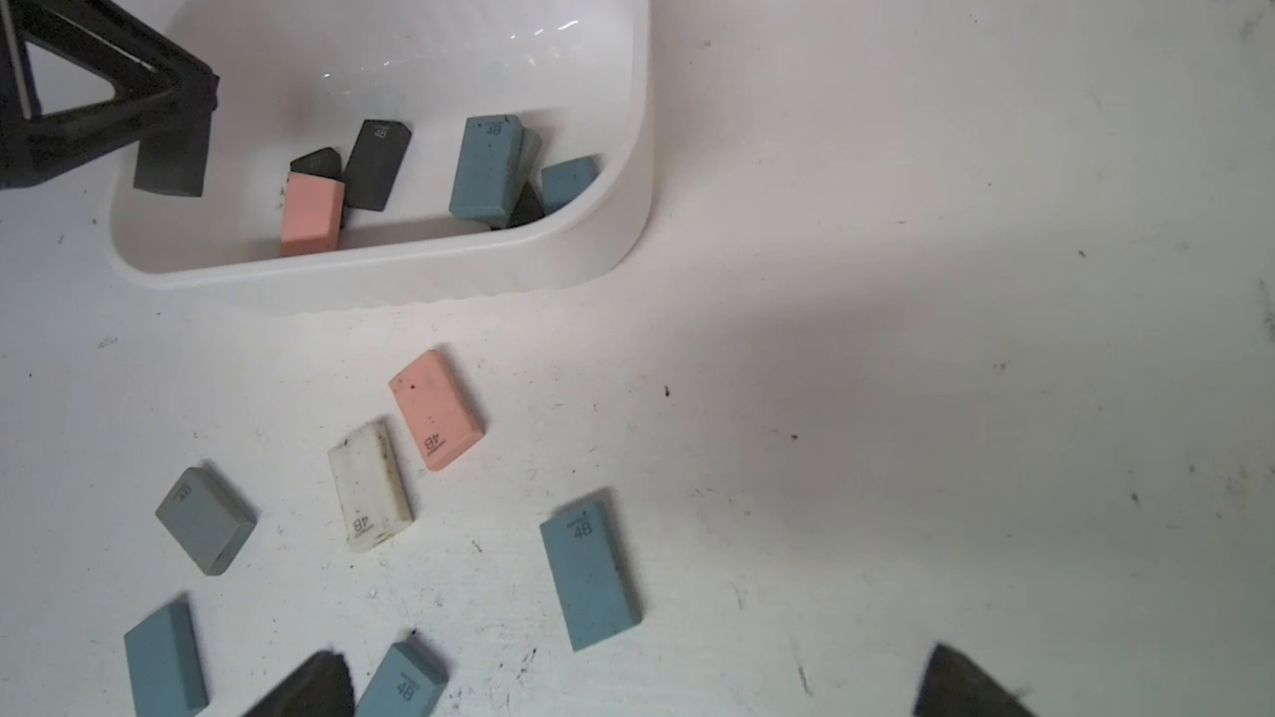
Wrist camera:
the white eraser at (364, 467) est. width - 3 cm
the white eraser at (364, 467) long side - 5 cm
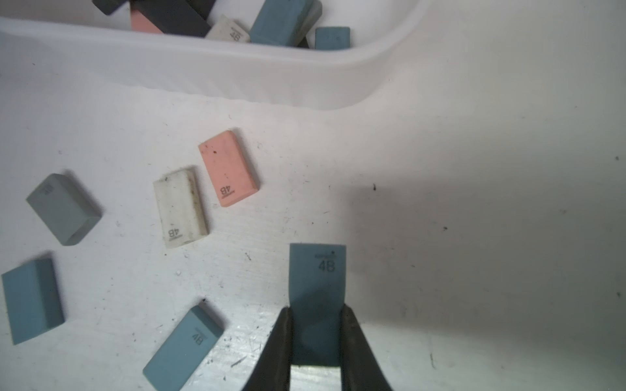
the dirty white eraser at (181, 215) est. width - 3 cm
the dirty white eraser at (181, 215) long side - 5 cm
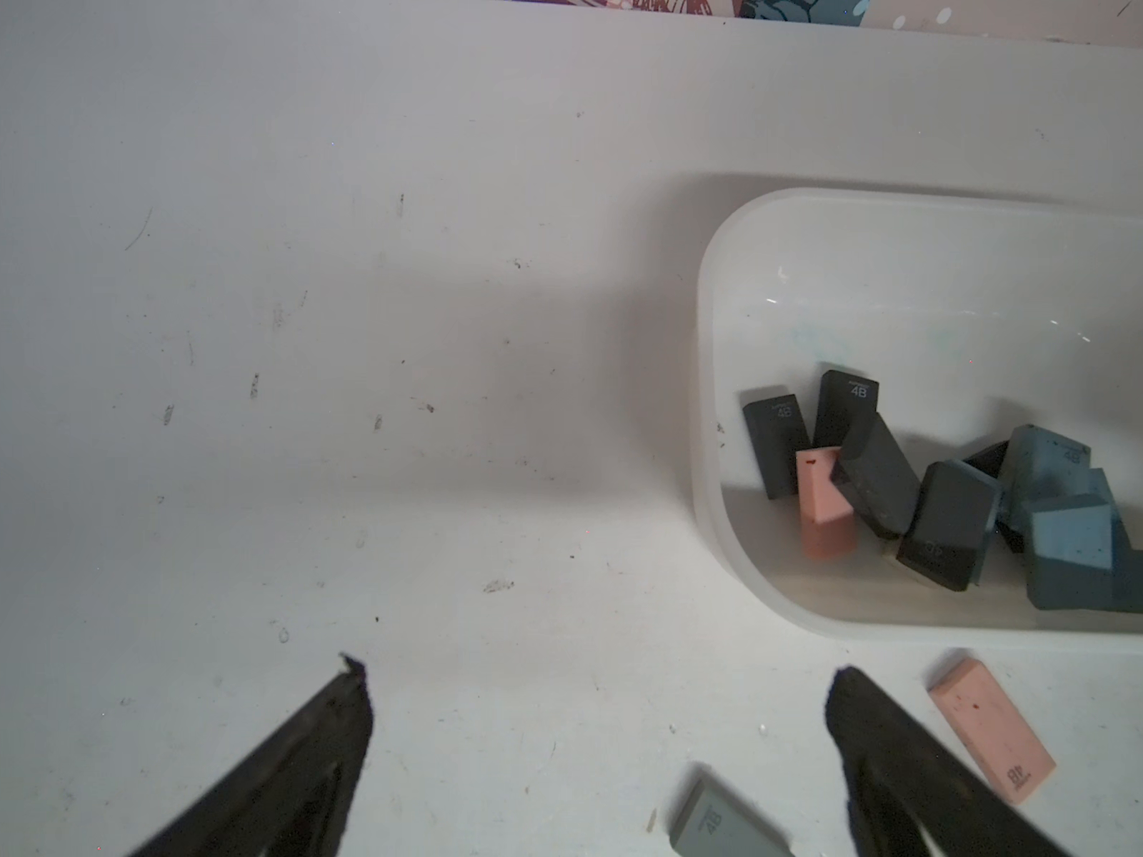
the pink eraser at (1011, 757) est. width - 3 cm
